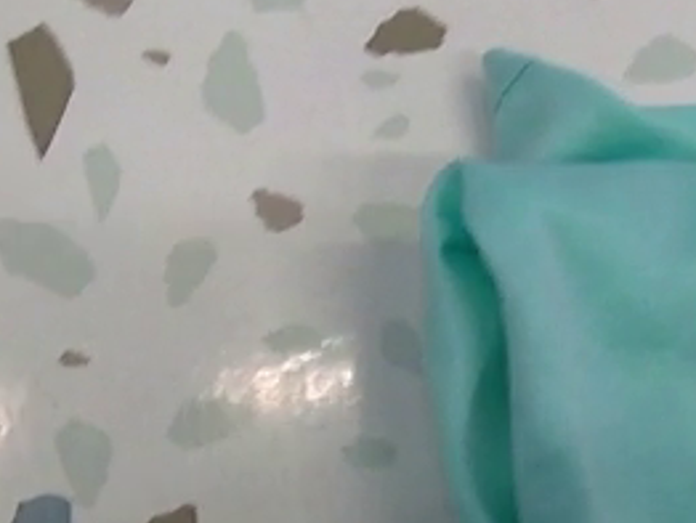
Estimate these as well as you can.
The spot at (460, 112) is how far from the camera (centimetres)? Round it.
25 centimetres

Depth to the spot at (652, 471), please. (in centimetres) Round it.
20 centimetres

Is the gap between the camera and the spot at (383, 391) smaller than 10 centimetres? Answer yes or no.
no

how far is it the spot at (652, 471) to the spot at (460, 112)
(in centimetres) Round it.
9 centimetres

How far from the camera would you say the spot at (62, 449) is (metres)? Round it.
0.22 metres

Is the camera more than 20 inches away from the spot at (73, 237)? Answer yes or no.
no

